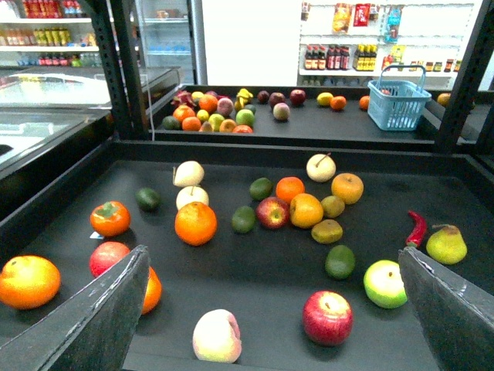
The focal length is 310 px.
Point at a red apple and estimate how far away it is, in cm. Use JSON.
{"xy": [328, 317], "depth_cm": 49.0}
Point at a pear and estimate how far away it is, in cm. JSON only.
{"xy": [447, 244], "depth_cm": 67.0}
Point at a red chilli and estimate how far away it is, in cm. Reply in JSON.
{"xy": [417, 227], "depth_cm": 77.5}
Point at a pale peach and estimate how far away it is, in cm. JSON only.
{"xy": [217, 336], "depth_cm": 46.0}
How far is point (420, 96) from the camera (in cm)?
136.3
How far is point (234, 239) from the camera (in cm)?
74.2
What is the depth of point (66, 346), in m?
0.062
